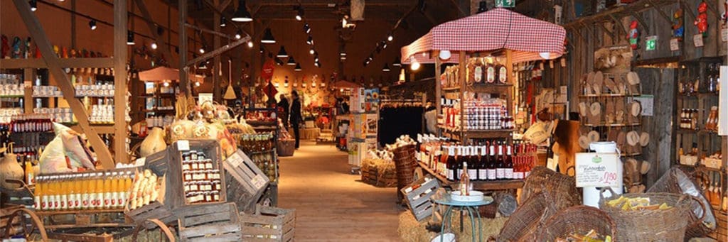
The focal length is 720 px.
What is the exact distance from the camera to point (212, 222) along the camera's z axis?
5.52m

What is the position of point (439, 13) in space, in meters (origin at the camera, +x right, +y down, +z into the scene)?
(2.23, -3.22, 21.53)

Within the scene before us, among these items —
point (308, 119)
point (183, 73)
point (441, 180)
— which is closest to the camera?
point (441, 180)

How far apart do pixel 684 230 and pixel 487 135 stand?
3214mm

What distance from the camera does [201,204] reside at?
538 centimetres

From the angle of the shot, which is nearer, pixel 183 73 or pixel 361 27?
pixel 183 73

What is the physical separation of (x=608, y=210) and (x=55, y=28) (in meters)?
12.5

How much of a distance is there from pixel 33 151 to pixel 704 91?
24.2 feet

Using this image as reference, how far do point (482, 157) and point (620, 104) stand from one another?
1951mm

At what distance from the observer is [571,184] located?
190 inches

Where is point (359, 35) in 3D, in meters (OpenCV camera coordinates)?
(-0.19, -3.56, 29.91)

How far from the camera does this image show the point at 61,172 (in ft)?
18.1

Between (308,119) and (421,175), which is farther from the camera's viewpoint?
(308,119)

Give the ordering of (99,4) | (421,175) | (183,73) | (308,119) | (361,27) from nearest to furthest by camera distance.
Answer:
(421,175)
(183,73)
(99,4)
(308,119)
(361,27)

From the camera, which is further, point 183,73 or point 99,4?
point 99,4

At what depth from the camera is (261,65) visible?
29.5m

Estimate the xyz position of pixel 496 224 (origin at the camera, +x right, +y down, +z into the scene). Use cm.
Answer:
(123, 96, 669)

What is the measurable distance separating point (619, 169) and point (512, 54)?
391 cm

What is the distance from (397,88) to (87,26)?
1103 cm

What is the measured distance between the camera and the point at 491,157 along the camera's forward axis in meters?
6.78

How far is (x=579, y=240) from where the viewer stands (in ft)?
12.6

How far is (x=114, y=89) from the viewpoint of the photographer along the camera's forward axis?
819 cm

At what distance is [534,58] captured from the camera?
786cm
